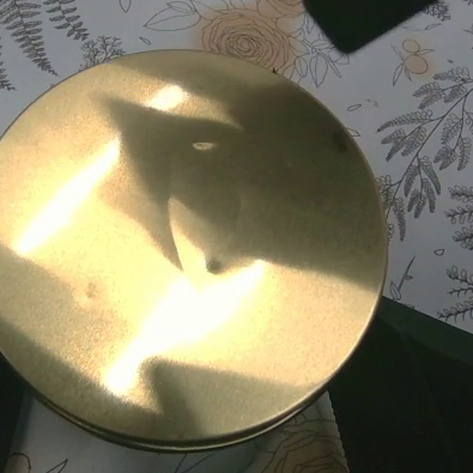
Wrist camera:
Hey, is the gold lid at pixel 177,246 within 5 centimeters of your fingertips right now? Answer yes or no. no
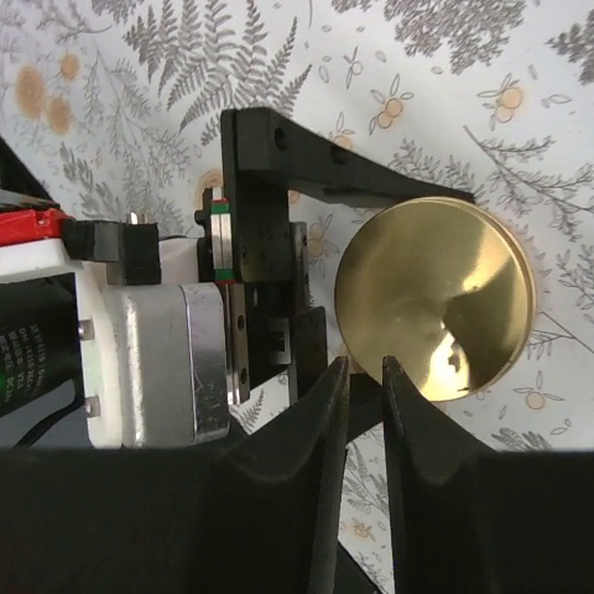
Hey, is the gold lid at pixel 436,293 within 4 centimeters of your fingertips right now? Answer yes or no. no
